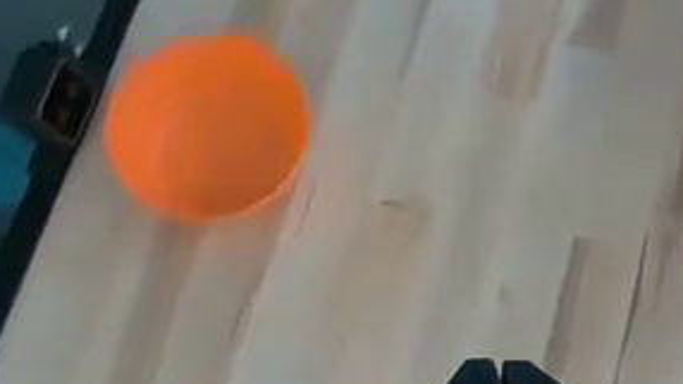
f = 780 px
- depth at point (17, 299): 49.1 centimetres
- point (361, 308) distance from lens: 47.0 centimetres
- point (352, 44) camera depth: 53.1 centimetres
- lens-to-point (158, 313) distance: 48.1 centimetres
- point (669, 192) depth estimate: 47.7 centimetres
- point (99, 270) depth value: 49.3 centimetres
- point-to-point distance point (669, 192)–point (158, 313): 32.6 centimetres
